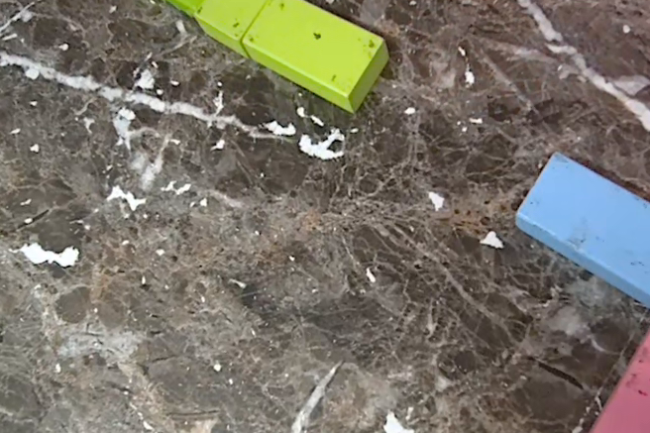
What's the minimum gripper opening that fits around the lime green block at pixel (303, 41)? 3.4 cm
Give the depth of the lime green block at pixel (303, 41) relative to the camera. 29.7 cm
